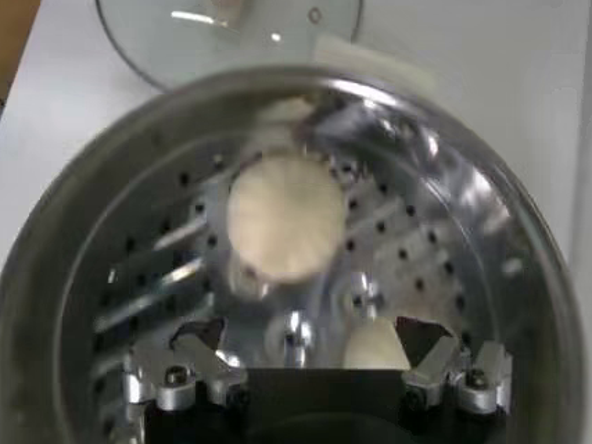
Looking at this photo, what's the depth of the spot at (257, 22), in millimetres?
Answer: Around 480 mm.
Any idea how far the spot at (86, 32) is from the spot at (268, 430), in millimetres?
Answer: Around 467 mm.
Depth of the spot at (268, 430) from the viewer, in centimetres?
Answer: I'd say 13.5 cm.
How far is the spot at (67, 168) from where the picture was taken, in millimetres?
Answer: Looks like 223 mm.
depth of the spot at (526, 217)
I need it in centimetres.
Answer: 24.8 cm or so.
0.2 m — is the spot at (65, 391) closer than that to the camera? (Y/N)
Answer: N
